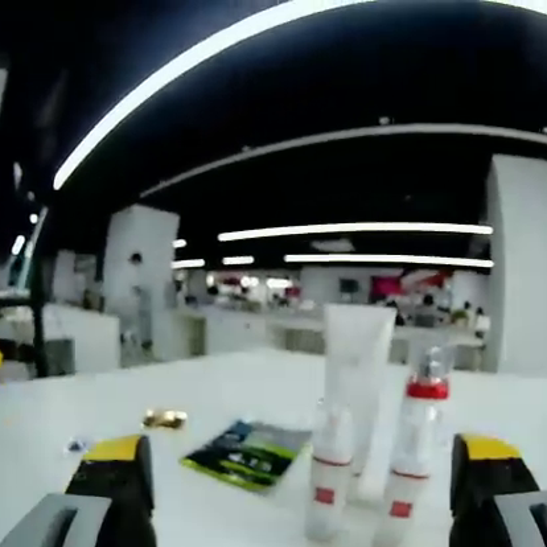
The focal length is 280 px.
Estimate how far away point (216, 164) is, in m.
2.958
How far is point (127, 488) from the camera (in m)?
0.061
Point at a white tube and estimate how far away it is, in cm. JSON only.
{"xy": [358, 330], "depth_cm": 23.4}
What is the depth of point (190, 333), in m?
3.193
